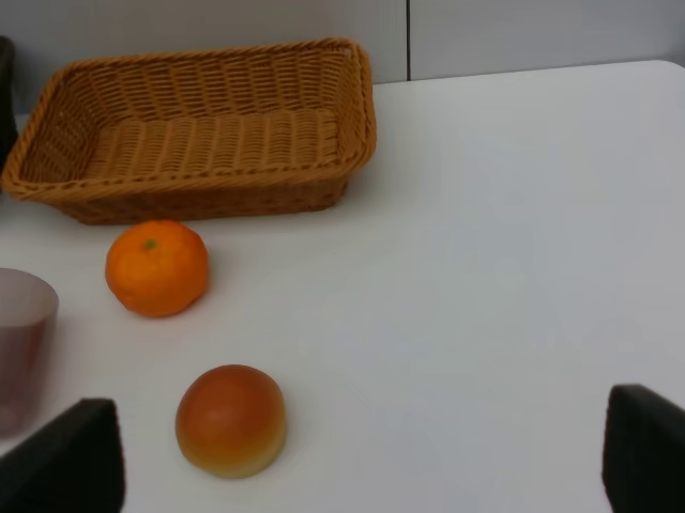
If the fruit at (x=157, y=267) gets towed away from the middle of the image, which side goes last, left or right?
Right.
Is a small rightward camera yaw a good way to centre the fruit at (x=157, y=267)?
No.
